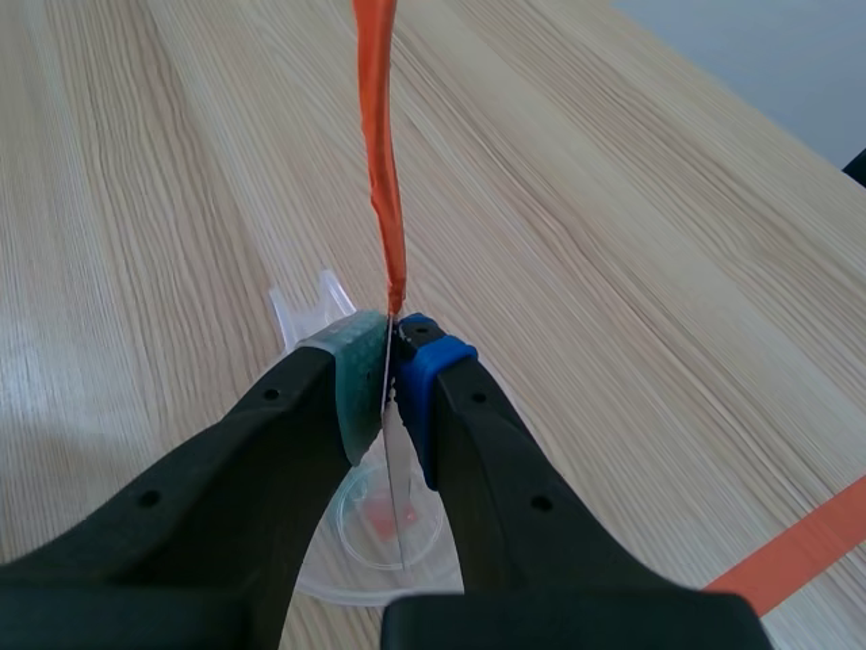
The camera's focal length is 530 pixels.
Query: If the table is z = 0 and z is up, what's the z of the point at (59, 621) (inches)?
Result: About 7.8 inches
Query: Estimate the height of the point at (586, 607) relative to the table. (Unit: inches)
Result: About 7.8 inches
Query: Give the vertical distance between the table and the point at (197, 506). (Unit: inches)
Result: About 7.2 inches
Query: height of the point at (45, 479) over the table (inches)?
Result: About 0.0 inches
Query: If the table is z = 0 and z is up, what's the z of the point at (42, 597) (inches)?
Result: About 7.7 inches
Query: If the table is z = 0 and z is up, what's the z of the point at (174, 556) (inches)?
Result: About 7.3 inches
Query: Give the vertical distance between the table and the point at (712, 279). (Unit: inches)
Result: About 0.0 inches
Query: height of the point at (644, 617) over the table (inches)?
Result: About 7.8 inches
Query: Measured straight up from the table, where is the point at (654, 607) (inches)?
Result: About 7.8 inches
